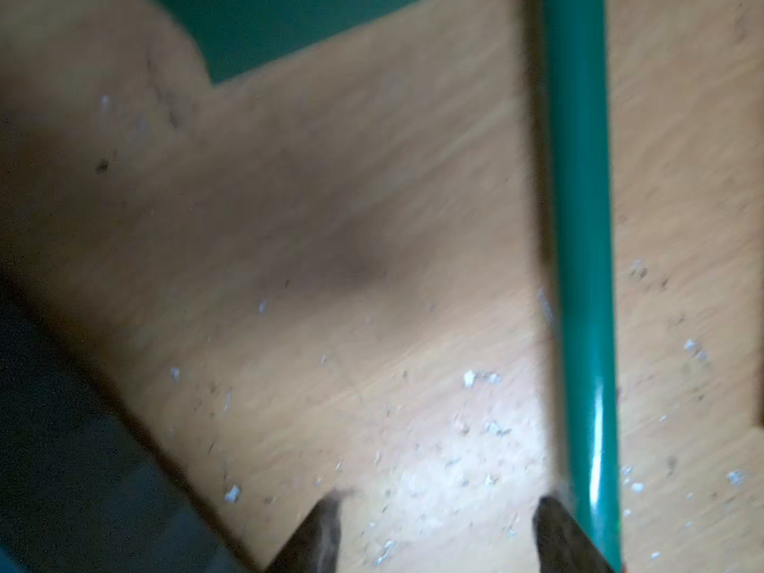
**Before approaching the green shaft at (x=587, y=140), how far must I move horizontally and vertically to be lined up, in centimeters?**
right 5.2 and up 7.8

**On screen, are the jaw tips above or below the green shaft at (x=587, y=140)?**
below

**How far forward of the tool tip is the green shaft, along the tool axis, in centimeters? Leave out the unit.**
6.6

